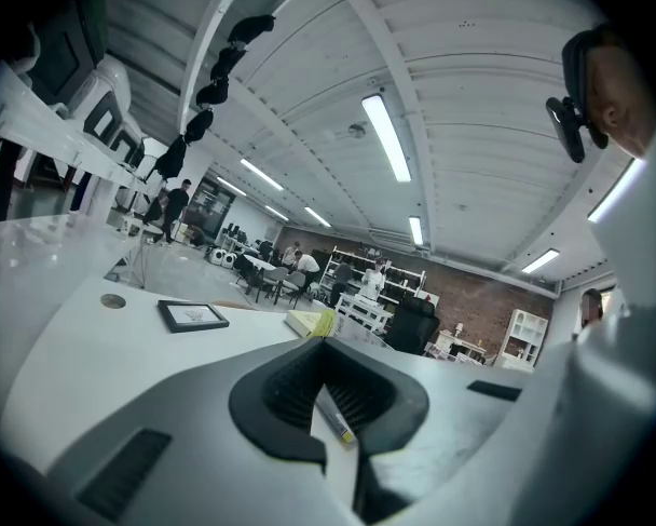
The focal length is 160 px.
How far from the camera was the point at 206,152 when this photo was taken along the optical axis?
3.289 meters

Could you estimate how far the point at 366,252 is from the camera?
469.8cm

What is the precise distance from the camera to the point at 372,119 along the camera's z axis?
1.269m

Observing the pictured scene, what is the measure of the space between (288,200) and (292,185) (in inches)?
28.57

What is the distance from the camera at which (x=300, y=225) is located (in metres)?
5.335

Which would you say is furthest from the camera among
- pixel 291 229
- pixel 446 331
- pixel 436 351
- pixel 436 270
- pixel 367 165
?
pixel 291 229

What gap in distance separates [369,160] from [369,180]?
559mm

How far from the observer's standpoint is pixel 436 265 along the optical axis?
161.38 inches

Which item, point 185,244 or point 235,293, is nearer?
point 235,293

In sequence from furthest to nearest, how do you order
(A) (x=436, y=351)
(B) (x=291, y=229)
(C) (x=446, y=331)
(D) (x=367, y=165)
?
(B) (x=291, y=229) → (C) (x=446, y=331) → (D) (x=367, y=165) → (A) (x=436, y=351)

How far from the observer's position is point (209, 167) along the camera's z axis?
3743 mm

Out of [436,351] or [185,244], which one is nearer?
[436,351]

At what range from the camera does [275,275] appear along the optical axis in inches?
110.36

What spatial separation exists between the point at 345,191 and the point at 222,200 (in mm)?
3642

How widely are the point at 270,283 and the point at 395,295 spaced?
306.8 centimetres

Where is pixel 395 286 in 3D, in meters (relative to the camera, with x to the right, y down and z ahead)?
(1.770, 0.629, 4.124)

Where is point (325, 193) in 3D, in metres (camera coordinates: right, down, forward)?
(-0.062, -1.772, 3.985)

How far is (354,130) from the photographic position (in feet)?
4.755

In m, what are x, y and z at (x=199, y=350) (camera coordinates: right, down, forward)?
(-0.244, 0.170, 0.241)

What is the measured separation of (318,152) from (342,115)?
1.007 meters

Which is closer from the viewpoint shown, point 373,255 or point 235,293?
point 235,293

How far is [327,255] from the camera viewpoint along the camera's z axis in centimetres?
511.4

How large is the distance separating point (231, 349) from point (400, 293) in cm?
429.9
